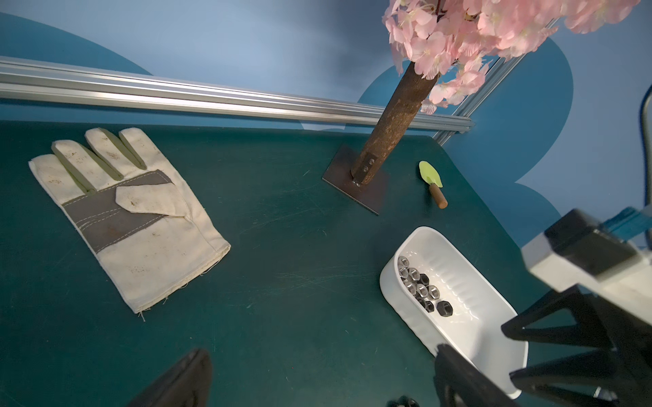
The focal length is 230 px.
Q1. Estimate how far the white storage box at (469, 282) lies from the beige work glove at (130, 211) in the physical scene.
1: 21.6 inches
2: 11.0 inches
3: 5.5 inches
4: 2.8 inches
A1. 1

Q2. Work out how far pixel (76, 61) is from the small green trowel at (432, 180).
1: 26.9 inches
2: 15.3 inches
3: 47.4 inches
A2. 1

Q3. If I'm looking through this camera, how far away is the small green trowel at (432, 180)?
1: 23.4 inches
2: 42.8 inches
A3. 1

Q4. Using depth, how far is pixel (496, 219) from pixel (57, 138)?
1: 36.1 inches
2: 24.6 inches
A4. 1

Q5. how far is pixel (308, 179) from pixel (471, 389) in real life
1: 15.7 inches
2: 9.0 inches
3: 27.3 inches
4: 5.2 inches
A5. 1

